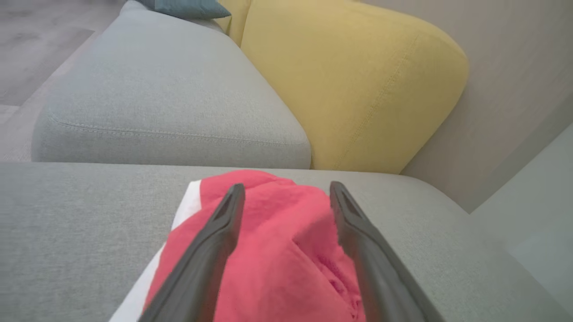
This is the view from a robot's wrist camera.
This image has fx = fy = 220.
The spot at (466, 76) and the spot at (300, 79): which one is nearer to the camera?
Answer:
The spot at (466, 76).
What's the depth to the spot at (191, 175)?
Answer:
About 0.287 meters.
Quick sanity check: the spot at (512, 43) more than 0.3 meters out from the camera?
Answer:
Yep.
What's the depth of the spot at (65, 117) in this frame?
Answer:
About 0.333 meters.
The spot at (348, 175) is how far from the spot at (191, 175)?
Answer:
About 0.308 meters.
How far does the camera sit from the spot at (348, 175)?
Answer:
About 0.460 meters.
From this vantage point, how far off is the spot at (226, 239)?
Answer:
About 0.075 meters.
